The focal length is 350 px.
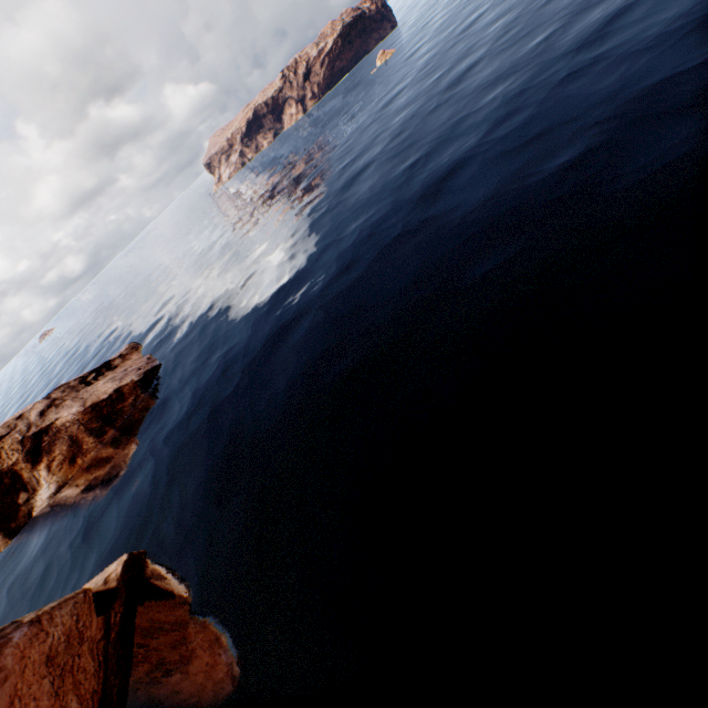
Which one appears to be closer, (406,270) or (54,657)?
(54,657)

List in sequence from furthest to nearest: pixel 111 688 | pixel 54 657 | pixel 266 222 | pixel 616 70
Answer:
pixel 266 222
pixel 616 70
pixel 111 688
pixel 54 657

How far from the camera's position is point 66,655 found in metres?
15.5

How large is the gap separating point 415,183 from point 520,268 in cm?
2018

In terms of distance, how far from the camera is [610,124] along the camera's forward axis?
23.0 meters

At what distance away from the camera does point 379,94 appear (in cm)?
7444

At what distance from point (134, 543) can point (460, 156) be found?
41.9m

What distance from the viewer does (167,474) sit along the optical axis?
28.8m

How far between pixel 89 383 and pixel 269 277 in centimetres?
3022

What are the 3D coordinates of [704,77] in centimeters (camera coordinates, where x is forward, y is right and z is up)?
(2053, 2031, 1601)

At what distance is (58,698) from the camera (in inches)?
573

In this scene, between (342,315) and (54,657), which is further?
(342,315)

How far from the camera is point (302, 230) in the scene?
47750 millimetres

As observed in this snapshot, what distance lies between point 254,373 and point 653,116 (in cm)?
3221

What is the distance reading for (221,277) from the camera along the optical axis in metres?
57.9

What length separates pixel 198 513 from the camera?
23203 millimetres

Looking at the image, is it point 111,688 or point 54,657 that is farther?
point 111,688

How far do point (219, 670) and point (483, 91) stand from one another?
5413 centimetres

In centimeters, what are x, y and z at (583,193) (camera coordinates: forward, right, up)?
(2050, 1329, 932)

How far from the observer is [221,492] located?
23.1 meters

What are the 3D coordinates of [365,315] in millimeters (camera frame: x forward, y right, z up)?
(26047, 855, 2808)

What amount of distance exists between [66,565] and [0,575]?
14.8 meters

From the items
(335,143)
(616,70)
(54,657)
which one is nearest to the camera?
(54,657)
